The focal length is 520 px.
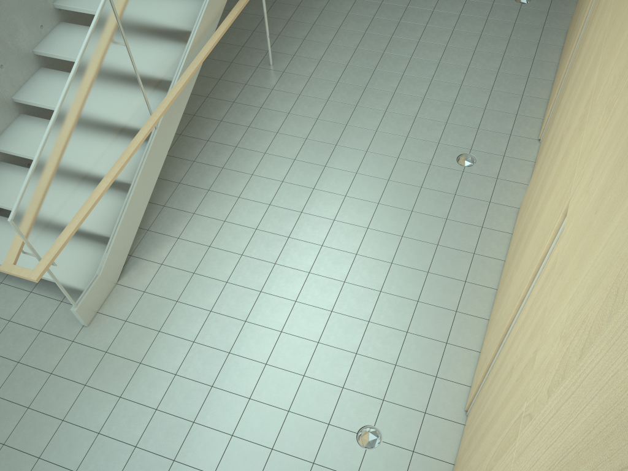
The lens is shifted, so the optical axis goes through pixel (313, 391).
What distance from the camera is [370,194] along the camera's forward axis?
16.1 feet

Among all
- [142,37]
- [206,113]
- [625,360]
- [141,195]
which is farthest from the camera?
[206,113]

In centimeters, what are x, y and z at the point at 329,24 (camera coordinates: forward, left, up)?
(622, -19, 439)

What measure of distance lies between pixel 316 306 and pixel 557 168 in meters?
2.08

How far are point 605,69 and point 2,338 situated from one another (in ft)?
14.8

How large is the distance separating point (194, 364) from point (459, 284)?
2.30 metres

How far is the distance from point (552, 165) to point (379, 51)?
390 cm

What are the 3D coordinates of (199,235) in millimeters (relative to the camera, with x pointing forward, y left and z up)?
(4796, 1053, 1439)

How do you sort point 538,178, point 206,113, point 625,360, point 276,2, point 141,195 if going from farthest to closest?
point 276,2 → point 206,113 → point 141,195 → point 538,178 → point 625,360

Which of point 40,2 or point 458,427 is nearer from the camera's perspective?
point 458,427

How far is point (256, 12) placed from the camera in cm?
642

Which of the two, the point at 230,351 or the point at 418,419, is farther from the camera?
the point at 230,351

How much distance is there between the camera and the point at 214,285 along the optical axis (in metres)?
4.52

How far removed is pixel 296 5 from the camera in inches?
254

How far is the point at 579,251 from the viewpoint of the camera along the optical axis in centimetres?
156

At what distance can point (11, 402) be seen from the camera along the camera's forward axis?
4098 millimetres

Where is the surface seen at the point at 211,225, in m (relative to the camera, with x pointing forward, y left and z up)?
(4.84, 0.95, 1.54)

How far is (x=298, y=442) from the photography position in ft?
12.5

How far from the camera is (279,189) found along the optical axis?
5.01 m

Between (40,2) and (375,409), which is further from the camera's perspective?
(40,2)

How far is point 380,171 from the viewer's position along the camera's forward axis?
16.6 ft

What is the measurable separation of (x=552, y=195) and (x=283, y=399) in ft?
7.34

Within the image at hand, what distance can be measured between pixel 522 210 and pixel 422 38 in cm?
309
